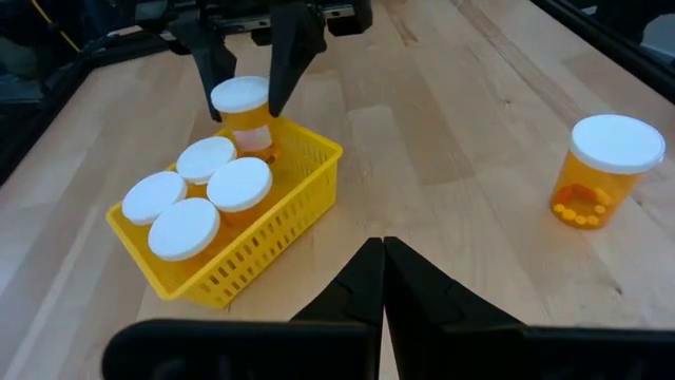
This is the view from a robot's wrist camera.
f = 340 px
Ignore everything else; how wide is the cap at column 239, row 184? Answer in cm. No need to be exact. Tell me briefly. The width of the cap at column 239, row 184 is 4 centimeters.
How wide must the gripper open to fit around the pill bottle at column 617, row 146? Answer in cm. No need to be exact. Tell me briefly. Edge to edge, the pill bottle at column 617, row 146 spans 5 centimeters.
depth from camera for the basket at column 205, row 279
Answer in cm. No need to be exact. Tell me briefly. The z-distance from the camera to the basket at column 205, row 279 is 20 centimeters.
